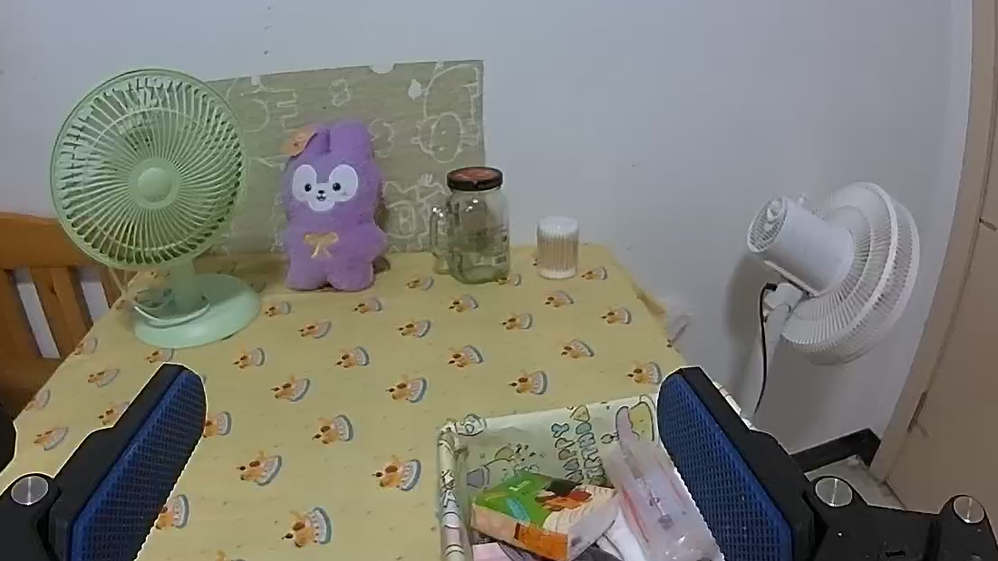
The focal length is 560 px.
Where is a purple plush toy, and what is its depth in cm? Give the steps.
Position in the image: (331, 178)
Edge pixels: (331, 125), (337, 288)
Size in pixels = √((337 − 331)² + (288 − 125)²) = 163 px
Physical size ≈ 22.0 cm
Distance = focal length × physical size / size in pixels = 560 × 22.0 / 163 = 75.6 cm
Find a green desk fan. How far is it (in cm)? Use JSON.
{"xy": [150, 150], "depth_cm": 49.9}
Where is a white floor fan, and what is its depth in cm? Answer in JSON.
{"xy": [844, 261], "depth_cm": 64.2}
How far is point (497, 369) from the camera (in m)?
0.54
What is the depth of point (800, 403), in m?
0.98
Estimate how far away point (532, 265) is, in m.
0.76
